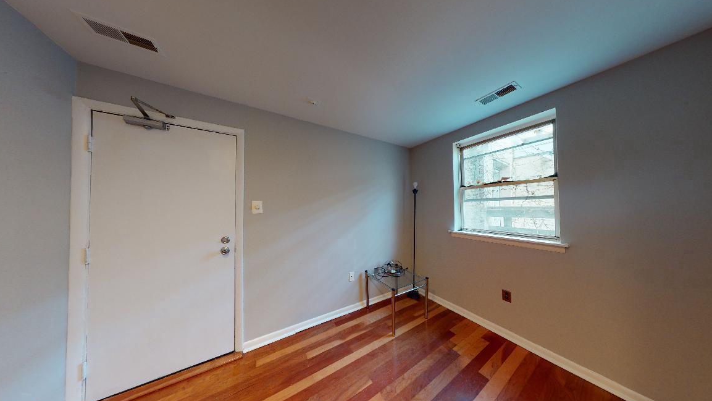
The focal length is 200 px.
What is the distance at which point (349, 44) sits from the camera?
1232mm

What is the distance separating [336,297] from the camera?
235 cm

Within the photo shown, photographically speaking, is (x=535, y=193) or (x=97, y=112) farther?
(x=535, y=193)

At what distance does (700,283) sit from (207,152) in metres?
3.36

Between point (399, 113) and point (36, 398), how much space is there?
3079 millimetres

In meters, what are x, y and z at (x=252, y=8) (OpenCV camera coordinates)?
(-0.51, -0.95, 1.03)

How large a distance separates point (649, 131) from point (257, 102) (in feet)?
9.33

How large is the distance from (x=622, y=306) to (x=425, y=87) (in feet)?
6.81

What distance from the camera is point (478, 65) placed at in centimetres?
138

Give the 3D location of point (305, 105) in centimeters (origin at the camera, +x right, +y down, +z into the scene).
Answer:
(-45, -87, 188)

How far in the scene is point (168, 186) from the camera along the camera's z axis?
5.19 ft

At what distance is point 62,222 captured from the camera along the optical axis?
4.14 ft

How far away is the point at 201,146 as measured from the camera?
1.71 m

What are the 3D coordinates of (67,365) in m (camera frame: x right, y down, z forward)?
(-1.82, 1.05, 1.28)

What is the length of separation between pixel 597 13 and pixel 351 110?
5.22ft

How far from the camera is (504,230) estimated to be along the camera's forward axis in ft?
6.85

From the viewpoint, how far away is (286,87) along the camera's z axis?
5.35 ft

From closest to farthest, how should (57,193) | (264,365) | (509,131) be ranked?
1. (57,193)
2. (264,365)
3. (509,131)

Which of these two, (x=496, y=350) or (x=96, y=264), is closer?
(x=96, y=264)

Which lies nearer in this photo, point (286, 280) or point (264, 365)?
point (264, 365)

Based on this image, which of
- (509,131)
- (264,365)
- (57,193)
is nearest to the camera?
(57,193)

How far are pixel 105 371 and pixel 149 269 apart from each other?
70 centimetres

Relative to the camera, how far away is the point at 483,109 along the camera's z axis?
6.36 feet
